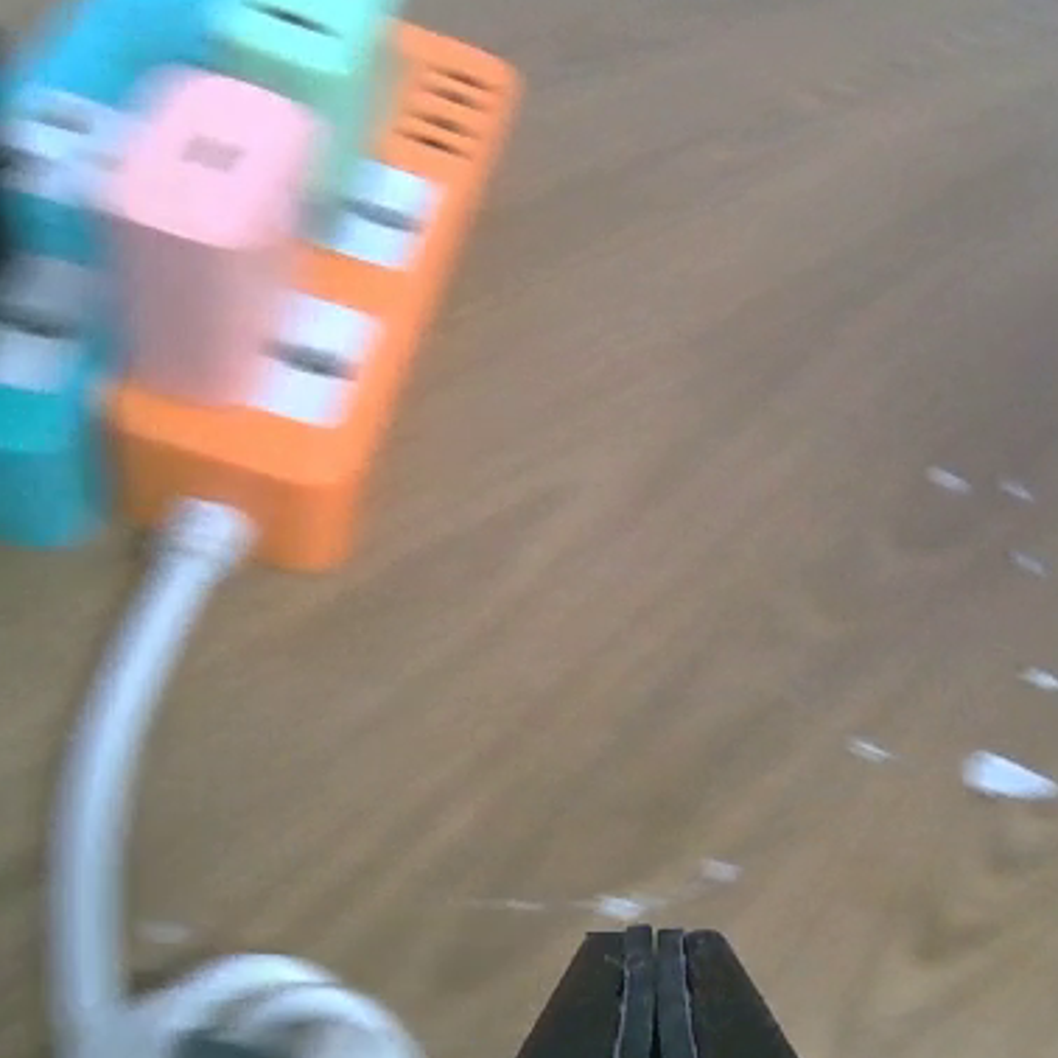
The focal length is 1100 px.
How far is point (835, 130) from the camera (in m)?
0.393
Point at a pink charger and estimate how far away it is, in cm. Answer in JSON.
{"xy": [216, 155], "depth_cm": 18.4}
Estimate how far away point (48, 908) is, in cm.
18.3
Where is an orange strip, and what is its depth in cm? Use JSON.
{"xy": [292, 471], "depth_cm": 20.8}
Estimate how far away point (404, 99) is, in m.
0.275
